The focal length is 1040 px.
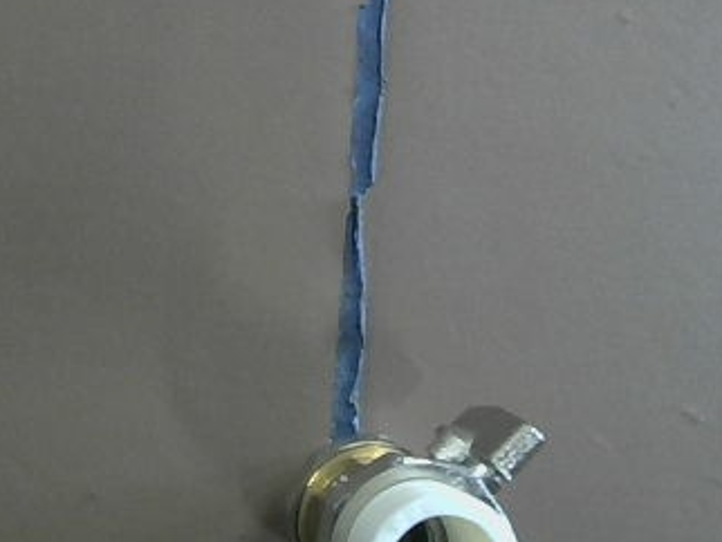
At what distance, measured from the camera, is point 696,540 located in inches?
12.66

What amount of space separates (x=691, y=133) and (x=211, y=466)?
0.181 meters

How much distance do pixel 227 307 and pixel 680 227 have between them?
14.4 cm

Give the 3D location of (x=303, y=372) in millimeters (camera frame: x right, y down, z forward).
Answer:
(-16, 29, 302)

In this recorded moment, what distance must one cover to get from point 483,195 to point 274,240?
0.213ft

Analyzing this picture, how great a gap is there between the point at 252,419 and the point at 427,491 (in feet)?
0.316

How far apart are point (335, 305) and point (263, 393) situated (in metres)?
0.032

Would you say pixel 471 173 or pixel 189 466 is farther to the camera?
pixel 471 173

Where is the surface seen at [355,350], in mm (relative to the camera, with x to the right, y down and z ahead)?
(-2, 23, 305)

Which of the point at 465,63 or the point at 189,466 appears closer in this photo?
the point at 189,466

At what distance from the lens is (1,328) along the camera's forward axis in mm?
287

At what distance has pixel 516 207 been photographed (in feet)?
1.041

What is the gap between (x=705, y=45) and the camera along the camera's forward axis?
0.332 m

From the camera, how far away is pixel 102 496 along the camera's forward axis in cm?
29.0

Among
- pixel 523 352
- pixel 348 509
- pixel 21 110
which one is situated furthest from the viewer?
pixel 523 352

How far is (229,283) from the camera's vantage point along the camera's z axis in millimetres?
300

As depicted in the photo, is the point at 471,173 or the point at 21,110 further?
the point at 471,173

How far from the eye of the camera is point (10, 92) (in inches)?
11.48

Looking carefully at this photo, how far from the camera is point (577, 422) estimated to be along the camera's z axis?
31.7cm

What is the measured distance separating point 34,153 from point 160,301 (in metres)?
0.054

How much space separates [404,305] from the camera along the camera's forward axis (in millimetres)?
309

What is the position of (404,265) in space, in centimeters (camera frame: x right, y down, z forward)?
(1.3, -0.2, 31.0)

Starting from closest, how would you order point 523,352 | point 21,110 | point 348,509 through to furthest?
point 348,509 < point 21,110 < point 523,352
